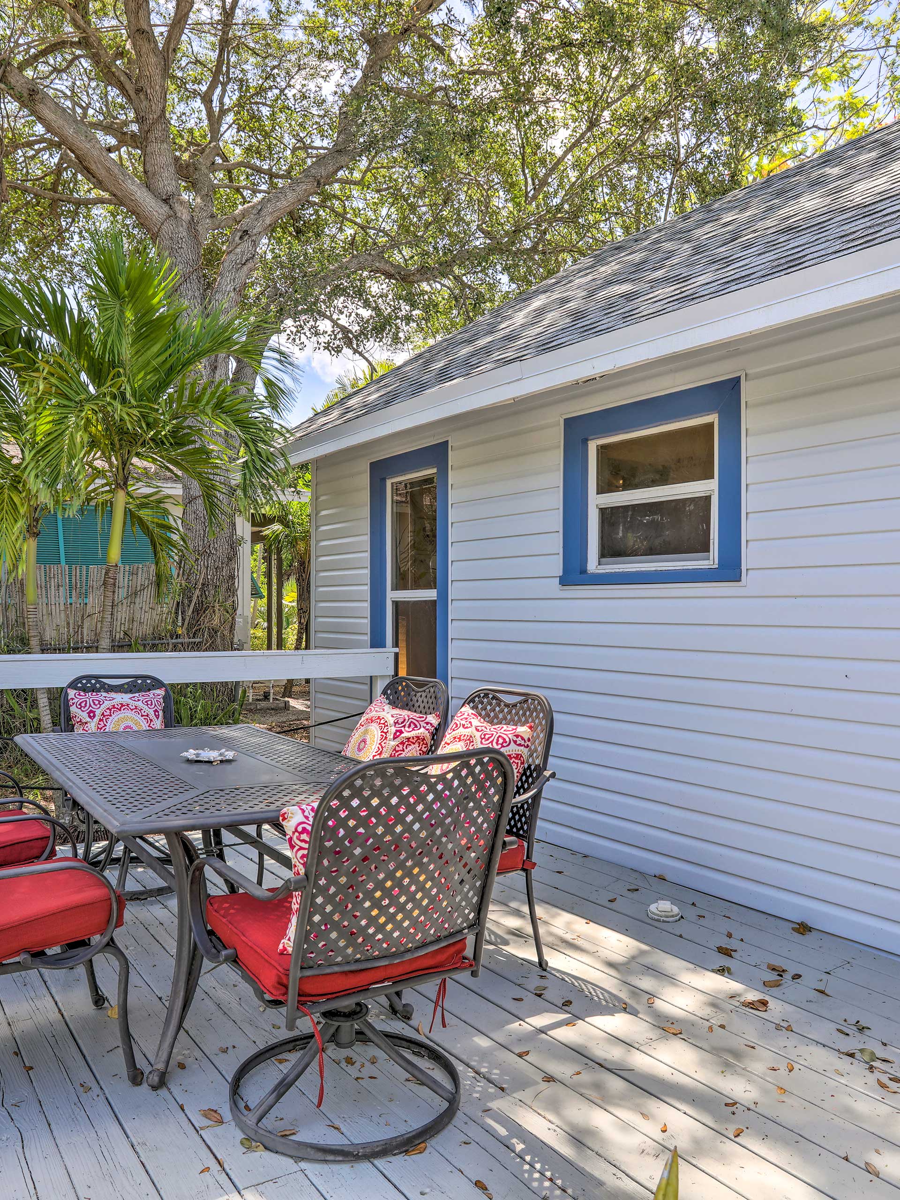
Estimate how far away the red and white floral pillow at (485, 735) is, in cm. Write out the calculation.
Endpoints: (446, 731), (529, 757)
Actual size ≈ 31.9 cm
Size in pixels = √((529 − 446)² + (757 − 731)²) = 87 px
Focal length ≈ 890 px
Depth = focal length × actual size ÷ size in pixels = 890 × 31.9 ÷ 87 = 326.3 cm
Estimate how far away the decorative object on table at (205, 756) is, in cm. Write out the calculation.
Endpoints: (181, 754), (235, 756)
Actual size ≈ 20.1 cm
Size in pixels = √((235 − 181)² + (756 − 754)²) = 54 px
Depth = focal length × actual size ÷ size in pixels = 890 × 20.1 ÷ 54 = 331.3 cm
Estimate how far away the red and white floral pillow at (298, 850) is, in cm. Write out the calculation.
Endpoints: (305, 803), (280, 953)
Actual size ≈ 36.2 cm
Size in pixels = √((305 − 280)² + (953 − 803)²) = 152 px
Depth = focal length × actual size ÷ size in pixels = 890 × 36.2 ÷ 152 = 212.0 cm
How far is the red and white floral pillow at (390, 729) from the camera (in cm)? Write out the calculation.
Endpoints: (356, 725), (430, 748)
Actual size ≈ 29.3 cm
Size in pixels = √((430 − 356)² + (748 − 725)²) = 77 px
Depth = focal length × actual size ÷ size in pixels = 890 × 29.3 ÷ 77 = 338.7 cm
